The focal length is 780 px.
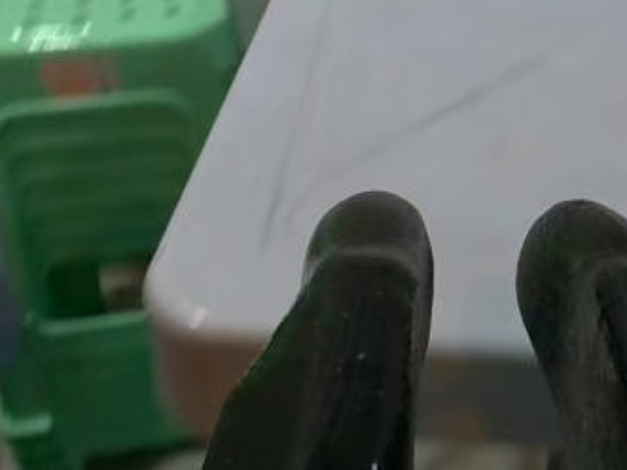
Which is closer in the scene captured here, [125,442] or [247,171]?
[247,171]

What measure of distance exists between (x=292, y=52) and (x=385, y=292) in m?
0.244

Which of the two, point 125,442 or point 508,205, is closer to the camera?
point 508,205

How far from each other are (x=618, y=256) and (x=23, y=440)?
943 millimetres

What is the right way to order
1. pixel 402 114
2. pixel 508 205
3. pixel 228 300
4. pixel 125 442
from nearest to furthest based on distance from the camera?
1. pixel 228 300
2. pixel 508 205
3. pixel 402 114
4. pixel 125 442

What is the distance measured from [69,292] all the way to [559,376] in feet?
2.714

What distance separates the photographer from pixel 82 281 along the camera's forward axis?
2.804 ft

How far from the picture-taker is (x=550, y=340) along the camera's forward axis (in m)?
0.092

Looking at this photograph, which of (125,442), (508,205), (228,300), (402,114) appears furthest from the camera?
(125,442)

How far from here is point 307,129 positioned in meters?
0.259

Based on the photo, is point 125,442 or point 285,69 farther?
point 125,442

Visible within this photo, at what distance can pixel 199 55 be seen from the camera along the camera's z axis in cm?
71.0

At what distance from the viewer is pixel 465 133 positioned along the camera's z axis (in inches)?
10.11

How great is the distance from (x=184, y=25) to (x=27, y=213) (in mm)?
236

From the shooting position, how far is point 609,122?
26.1cm

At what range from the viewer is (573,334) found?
79 mm

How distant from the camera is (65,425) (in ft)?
3.063

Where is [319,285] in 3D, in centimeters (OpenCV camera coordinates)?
(0.1, 0.5, 7.6)

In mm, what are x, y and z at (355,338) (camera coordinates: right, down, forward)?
(4, 9, 67)

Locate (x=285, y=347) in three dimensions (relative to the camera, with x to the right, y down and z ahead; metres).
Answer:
(-0.002, 0.010, 0.069)

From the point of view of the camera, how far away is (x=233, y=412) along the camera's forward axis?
0.215ft

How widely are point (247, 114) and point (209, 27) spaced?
0.476m
